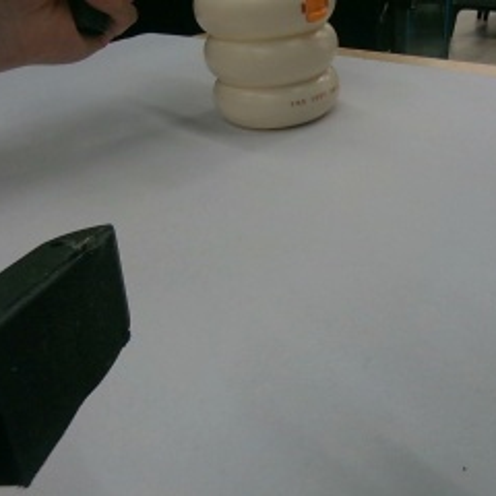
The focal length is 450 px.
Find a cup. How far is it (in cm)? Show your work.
Location: (275, 71)
Opposite edges: (207, 65), (331, 65)
Apparent size = 331 - 207 = 124 px
Real size ~ 9.2 cm
Depth = focal length * real size / apparent size = 450 * 9.2 / 124 = 33.4 cm
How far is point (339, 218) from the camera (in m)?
0.242
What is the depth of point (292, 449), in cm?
14.1
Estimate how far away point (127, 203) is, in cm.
27.6
